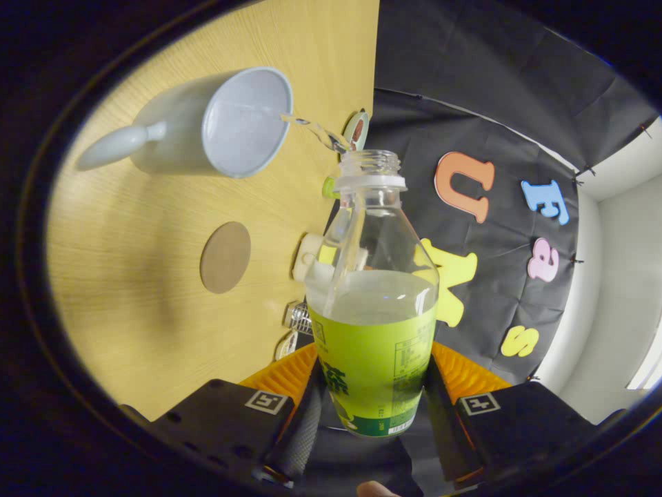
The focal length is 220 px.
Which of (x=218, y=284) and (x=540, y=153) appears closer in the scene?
(x=218, y=284)

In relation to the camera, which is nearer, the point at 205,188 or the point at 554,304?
the point at 205,188

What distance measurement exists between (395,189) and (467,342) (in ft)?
3.304

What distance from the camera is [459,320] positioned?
77.7cm

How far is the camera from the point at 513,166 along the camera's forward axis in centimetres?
74.5

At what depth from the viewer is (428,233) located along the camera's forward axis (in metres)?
0.801

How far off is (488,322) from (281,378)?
102.5 centimetres

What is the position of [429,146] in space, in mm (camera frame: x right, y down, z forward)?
(395, -507, 786)

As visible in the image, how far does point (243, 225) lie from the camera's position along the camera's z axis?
0.359 metres

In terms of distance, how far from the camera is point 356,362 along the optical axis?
0.084m

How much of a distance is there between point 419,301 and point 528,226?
112.8cm

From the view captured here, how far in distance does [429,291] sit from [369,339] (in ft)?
0.109

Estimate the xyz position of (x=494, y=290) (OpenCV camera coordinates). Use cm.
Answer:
(70.5, 21.7, 76.3)

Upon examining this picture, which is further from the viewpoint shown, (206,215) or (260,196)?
(260,196)

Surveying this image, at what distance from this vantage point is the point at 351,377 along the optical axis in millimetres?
88

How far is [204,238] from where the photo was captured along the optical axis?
264mm

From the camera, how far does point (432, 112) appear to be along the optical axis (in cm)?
77.2

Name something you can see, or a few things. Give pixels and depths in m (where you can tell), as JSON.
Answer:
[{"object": "cup", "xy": [216, 123]}, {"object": "thin stream", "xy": [314, 129]}, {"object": "bottle", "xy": [372, 304], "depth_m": 0.082}, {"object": "table", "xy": [138, 289]}, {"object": "coaster", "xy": [225, 257], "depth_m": 0.327}]
